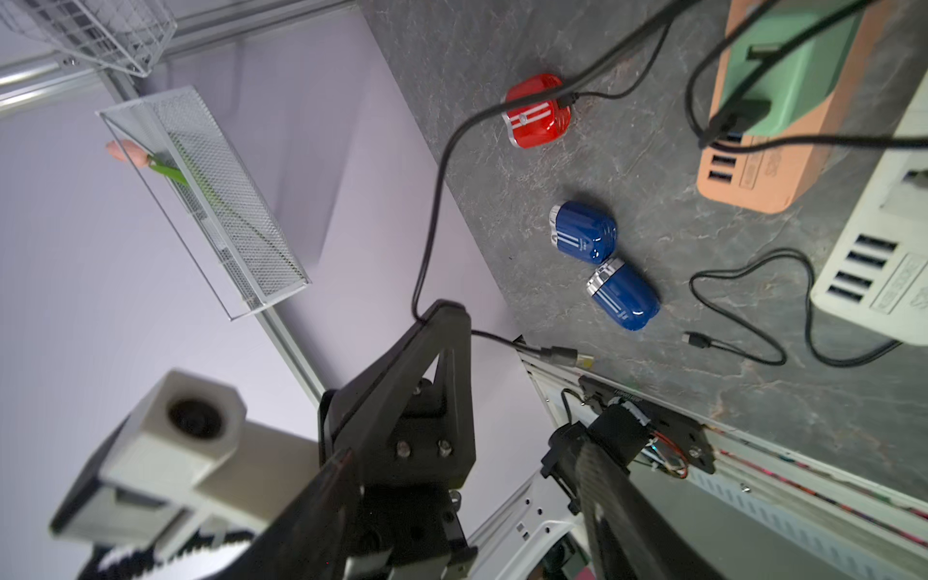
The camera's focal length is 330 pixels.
Forward gap along the gripper's pointing direction between gripper tips and the blue shaver near (x=585, y=230)? Answer in centimeters.
25.0 centimetres
Quick one: lateral offset from the jaws to the blue shaver near (x=585, y=230)? Answer in centimeters.
right by 11.6 centimetres
